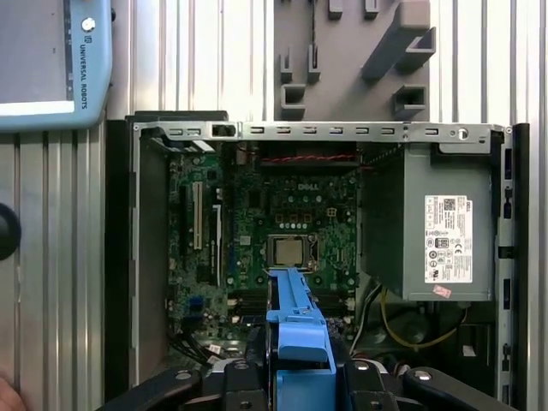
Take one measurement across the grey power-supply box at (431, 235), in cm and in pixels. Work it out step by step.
True span: about 13.1 cm
Opposite edges: (429, 300), (435, 150)
Span in the image = sqrt((435 - 429)^2 + (300 - 150)^2) = 150 px
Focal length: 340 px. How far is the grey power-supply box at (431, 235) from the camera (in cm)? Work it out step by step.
Distance = focal length * true span / span in the image = 340 * 13.1 / 150 = 29.7 cm
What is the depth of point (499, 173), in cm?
28.8
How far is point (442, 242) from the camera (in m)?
0.298
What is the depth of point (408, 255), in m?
0.298
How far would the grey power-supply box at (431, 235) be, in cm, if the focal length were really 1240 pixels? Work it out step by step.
Distance = focal length * true span / span in the image = 1240 * 13.1 / 150 = 108.3 cm
